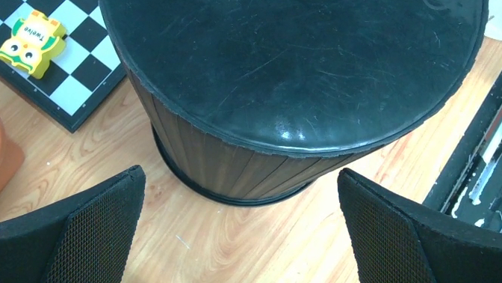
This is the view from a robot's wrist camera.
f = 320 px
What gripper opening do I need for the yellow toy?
2.2 inches
